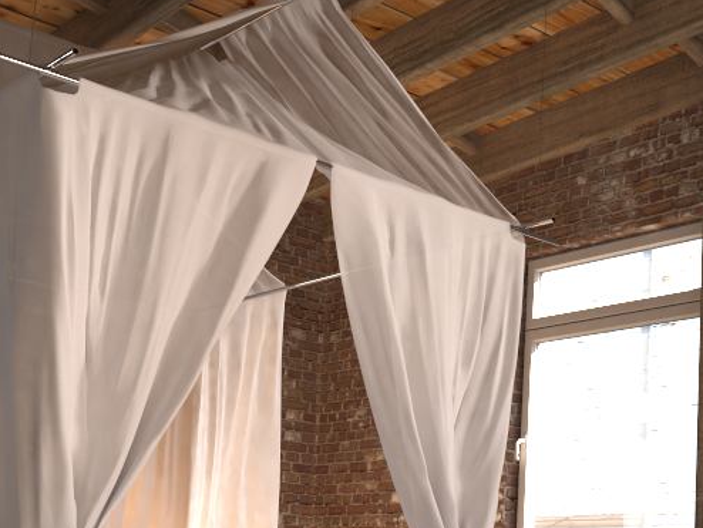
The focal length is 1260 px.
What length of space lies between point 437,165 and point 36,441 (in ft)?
6.02

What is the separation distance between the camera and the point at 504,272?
4363mm

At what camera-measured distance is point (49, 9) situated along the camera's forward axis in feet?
20.4

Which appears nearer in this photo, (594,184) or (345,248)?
(345,248)

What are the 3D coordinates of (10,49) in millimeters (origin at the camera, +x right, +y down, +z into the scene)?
(-1109, -687, 4331)

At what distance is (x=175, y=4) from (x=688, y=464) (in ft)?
10.2

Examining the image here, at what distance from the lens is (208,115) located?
12.4 ft

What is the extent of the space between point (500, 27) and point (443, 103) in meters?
1.17

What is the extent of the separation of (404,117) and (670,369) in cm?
245

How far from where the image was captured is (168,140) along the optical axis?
359 cm

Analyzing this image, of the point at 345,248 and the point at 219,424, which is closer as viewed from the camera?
the point at 345,248

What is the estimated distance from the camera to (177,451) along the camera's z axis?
19.8 ft

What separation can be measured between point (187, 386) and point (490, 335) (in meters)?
1.23

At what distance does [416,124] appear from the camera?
432 centimetres

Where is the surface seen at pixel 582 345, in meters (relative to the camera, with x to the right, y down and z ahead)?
(1.22, 0.42, 6.59)

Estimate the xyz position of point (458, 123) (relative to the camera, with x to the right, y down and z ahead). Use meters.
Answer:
(0.56, -0.72, 6.63)

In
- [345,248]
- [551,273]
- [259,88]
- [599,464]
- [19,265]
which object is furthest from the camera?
[551,273]

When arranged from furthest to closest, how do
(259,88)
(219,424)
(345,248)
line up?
(219,424), (259,88), (345,248)

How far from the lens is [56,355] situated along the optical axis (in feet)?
10.6

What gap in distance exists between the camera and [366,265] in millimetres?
3977

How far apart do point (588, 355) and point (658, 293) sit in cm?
52

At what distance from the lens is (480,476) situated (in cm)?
415

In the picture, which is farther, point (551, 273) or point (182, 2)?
point (551, 273)
